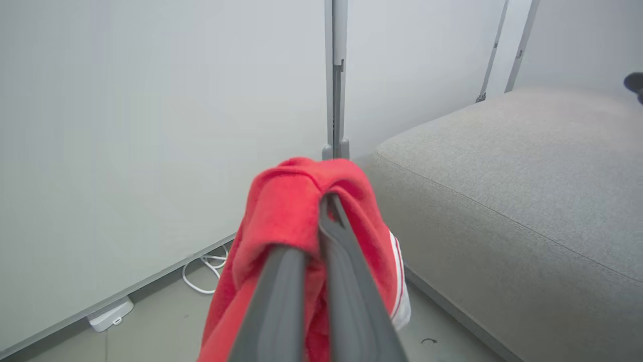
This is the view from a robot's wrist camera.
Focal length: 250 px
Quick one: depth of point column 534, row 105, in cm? Looks like 69.7 centimeters.
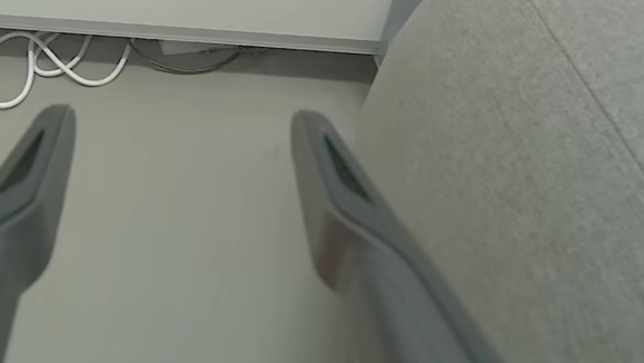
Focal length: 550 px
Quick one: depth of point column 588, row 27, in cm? Looks like 24.8 centimeters.
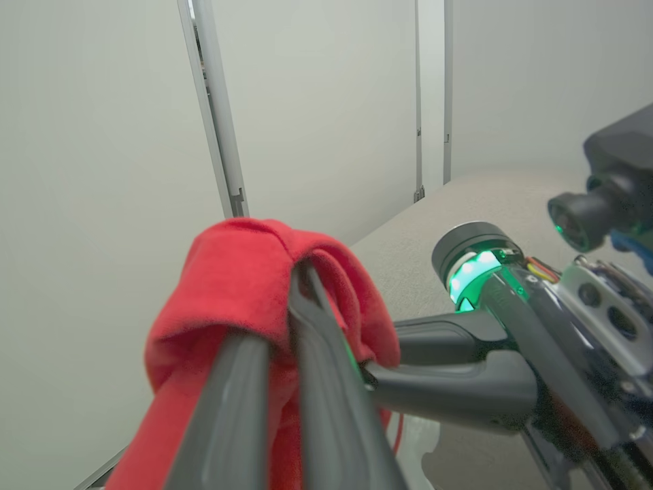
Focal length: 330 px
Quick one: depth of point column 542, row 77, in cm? Looks like 107.2 centimeters.
